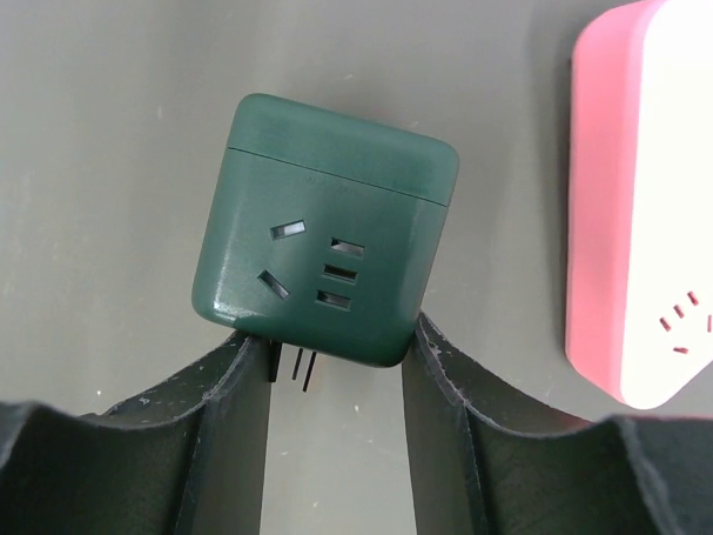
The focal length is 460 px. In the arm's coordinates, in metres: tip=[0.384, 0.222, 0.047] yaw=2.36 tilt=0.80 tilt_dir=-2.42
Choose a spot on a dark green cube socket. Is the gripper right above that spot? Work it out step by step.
Dark green cube socket: pixel (325, 241)
Where the gripper would land: (340, 319)
Error right in the picture ≈ -0.006 m
Error up in the picture ≈ 0.027 m
Picture right, in the arm's axes = (cos(yaw), sin(yaw)) = (cos(2.36), sin(2.36)) = (-0.710, 0.704)
Picture up, in the arm's axes = (-sin(yaw), cos(yaw)) = (-0.704, -0.710)
Move = error right × picture right + error up × picture up = -0.006 × (-0.710, 0.704) + 0.027 × (-0.704, -0.710) = (-0.015, -0.023) m
Target = tip + move = (0.384, 0.222) + (-0.015, -0.023) = (0.369, 0.199) m
Distance to move = √((-0.015)² + (-0.023)²) = 0.027 m
Lined up (within 0.02 m)? 0.027 ≥ 0.02, so no
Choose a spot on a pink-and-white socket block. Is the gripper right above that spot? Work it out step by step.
Pink-and-white socket block: pixel (646, 200)
Where the gripper would land: (340, 319)
Error right in the picture ≈ 0.094 m
Error up in the picture ≈ 0.040 m
Picture right, in the arm's axes = (cos(yaw), sin(yaw)) = (cos(2.36), sin(2.36)) = (-0.710, 0.704)
Picture up, in the arm's axes = (-sin(yaw), cos(yaw)) = (-0.704, -0.710)
Move = error right × picture right + error up × picture up = 0.094 × (-0.710, 0.704) + 0.040 × (-0.704, -0.710) = (-0.095, 0.038) m
Target = tip + move = (0.384, 0.222) + (-0.095, 0.038) = (0.289, 0.260) m
Distance to move = √((-0.095)² + 0.038²) = 0.102 m
Lined up (within 0.02 m)? 0.102 ≥ 0.02, so no
